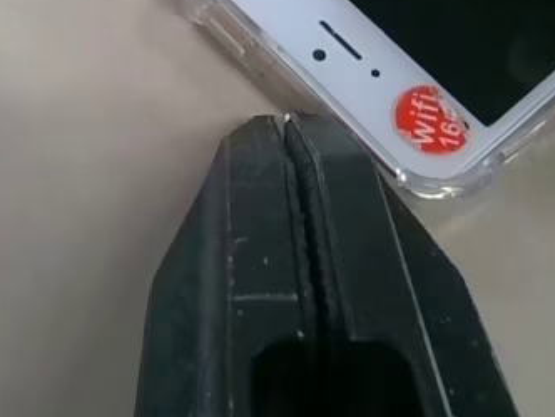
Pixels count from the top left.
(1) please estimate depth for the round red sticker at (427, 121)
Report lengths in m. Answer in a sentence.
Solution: The round red sticker at (427, 121) appears at a camera distance of 0.101 meters.
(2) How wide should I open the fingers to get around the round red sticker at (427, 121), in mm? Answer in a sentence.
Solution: Side to side, the width of the round red sticker at (427, 121) is about 11 millimeters.
